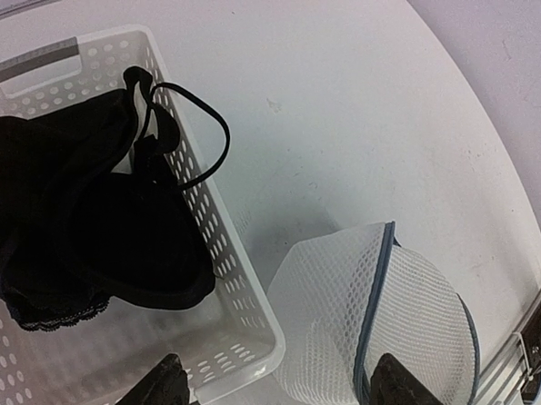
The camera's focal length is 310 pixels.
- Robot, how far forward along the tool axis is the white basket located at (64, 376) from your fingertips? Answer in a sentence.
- The forward distance from the fingertips along the gripper's pointing direction to the white basket is 5.0 cm.
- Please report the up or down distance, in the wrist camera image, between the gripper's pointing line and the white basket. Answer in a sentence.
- Viewed through the wrist-mounted camera, the white basket is displaced vertically from the gripper's boresight by 11.4 cm down.
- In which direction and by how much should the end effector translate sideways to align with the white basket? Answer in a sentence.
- Taken left-right from the claw, the white basket is located 18.0 cm left.
